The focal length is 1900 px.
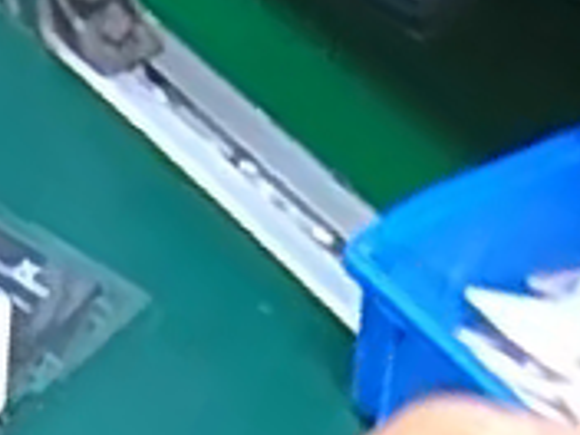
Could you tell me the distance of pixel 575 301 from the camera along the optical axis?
1.933 ft

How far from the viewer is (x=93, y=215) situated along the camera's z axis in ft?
2.118

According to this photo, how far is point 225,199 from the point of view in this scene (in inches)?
25.96

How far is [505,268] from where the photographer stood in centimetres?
59.5

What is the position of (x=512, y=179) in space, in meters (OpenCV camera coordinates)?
(0.066, -0.011, 0.570)

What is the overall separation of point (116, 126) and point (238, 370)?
0.440 ft

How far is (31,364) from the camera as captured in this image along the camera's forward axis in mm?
585

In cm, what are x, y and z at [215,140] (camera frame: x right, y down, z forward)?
(-2.7, -2.8, 68.8)

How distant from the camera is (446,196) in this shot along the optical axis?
1.834 ft

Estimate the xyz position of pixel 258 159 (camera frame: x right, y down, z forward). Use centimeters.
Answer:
(-1.1, -2.1, 68.4)

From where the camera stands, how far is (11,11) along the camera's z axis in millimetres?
718

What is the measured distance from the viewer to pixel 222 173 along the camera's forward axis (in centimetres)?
67.2

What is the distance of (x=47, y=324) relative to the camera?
0.598m
